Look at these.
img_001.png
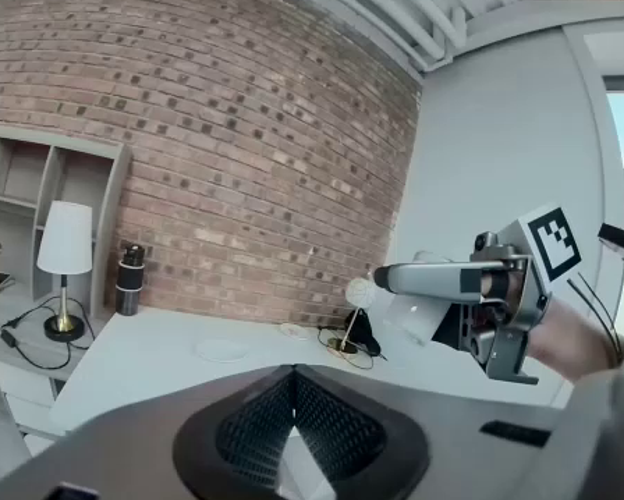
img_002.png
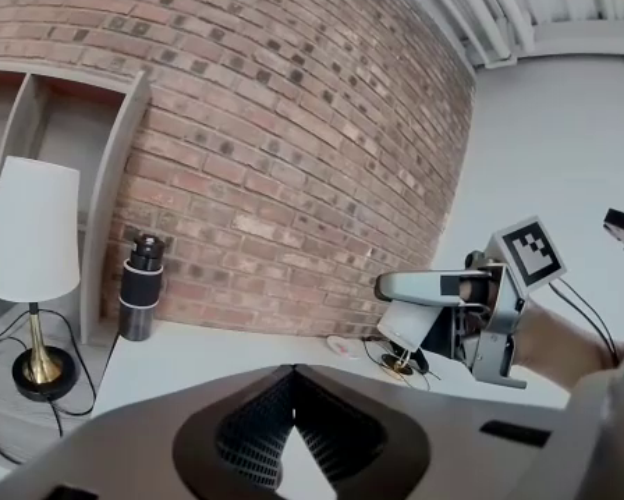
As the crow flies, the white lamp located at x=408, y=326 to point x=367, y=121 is 74.3 cm.
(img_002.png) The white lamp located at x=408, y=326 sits 19.7 cm from the camera.
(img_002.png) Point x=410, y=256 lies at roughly 101.5 cm from the camera.
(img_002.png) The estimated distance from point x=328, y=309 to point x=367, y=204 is 43.7 cm.
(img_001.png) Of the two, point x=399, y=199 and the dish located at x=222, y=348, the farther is point x=399, y=199.
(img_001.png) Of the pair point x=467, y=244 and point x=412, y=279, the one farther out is point x=467, y=244.
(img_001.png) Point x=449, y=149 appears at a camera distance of 110.0 cm.
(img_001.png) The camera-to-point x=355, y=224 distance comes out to 115.2 cm.
